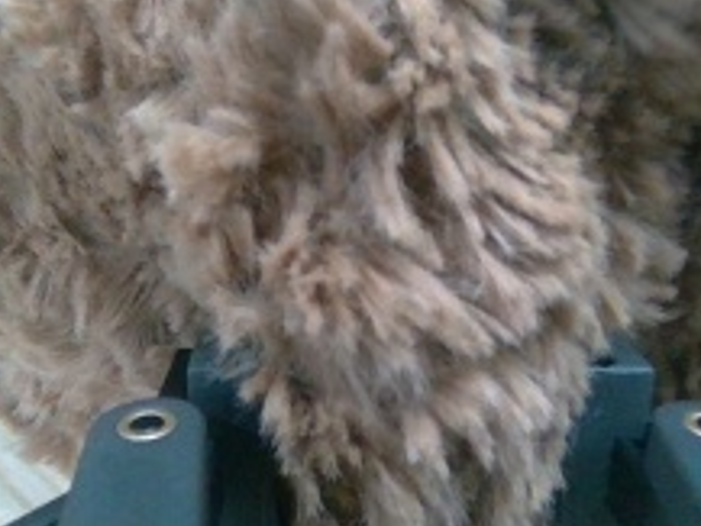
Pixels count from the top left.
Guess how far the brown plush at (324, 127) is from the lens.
Around 7.4 cm.
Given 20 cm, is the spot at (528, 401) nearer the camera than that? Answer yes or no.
yes
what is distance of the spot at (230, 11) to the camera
7.3 cm from the camera.
